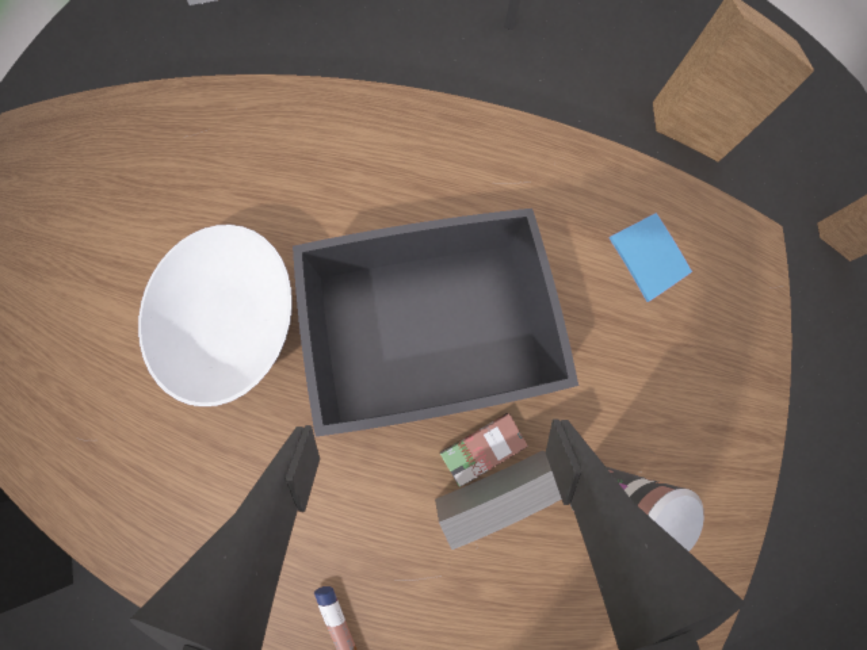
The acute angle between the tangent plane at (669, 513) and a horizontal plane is 1 deg.
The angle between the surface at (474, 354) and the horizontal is 0 deg.
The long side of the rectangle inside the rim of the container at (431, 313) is 179 millimetres.
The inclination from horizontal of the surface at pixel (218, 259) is 45 deg.
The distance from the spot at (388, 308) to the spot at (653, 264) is 280 millimetres.
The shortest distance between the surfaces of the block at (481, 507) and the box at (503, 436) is 4 millimetres.
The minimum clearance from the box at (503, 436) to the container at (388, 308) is 12 millimetres.
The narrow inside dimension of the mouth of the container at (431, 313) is 131 millimetres.
